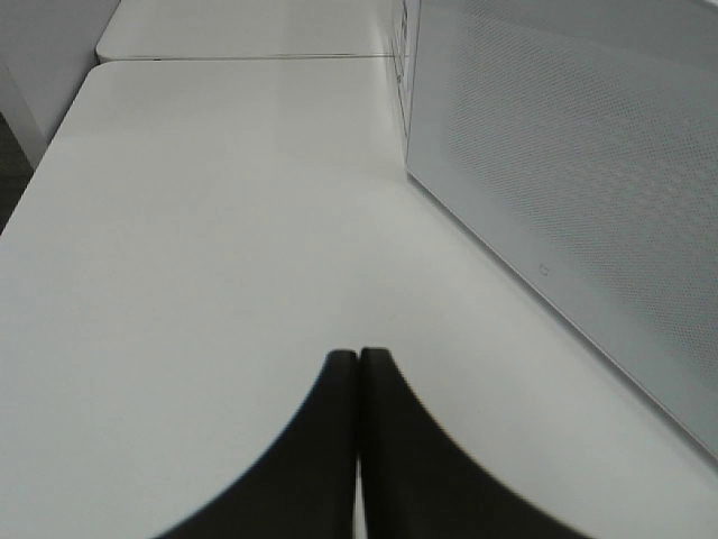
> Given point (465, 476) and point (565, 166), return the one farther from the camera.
Point (565, 166)
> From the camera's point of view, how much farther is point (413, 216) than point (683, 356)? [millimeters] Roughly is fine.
171 millimetres
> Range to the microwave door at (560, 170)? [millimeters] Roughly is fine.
362 millimetres
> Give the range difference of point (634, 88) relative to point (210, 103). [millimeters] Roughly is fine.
-336 millimetres
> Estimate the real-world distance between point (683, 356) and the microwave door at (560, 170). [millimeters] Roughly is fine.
135 millimetres
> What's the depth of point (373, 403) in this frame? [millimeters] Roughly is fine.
93 millimetres
